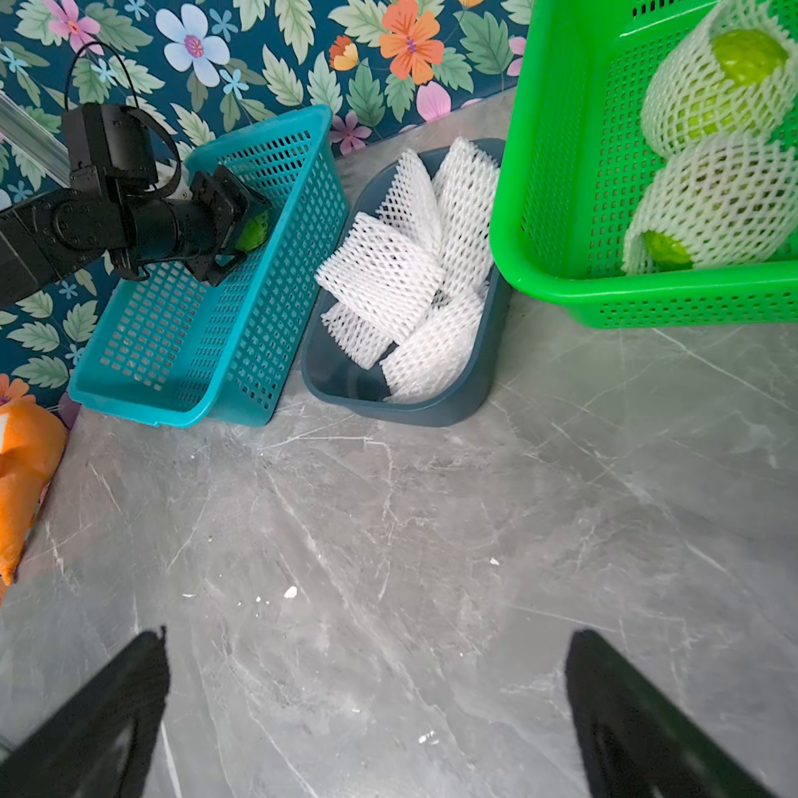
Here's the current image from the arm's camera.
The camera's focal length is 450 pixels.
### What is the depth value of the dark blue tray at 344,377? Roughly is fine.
about 44 cm

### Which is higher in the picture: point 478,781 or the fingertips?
the fingertips

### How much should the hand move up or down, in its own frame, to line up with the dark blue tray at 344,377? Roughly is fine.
down 9 cm

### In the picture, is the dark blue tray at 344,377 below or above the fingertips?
above

